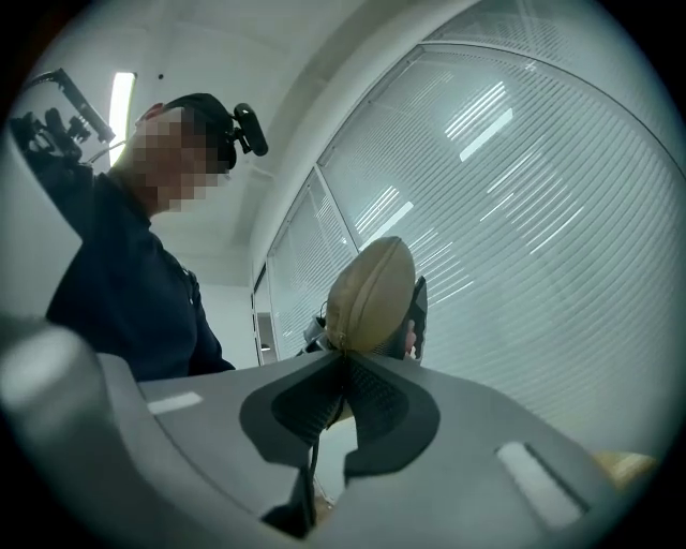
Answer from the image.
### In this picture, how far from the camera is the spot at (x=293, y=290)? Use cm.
109.5 cm

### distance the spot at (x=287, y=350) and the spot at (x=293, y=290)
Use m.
0.462 m

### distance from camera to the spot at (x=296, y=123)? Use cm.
144.4 cm

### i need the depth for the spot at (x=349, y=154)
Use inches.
30.4 in

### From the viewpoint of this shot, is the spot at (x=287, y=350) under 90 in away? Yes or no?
yes

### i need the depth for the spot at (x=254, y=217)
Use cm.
225.9 cm

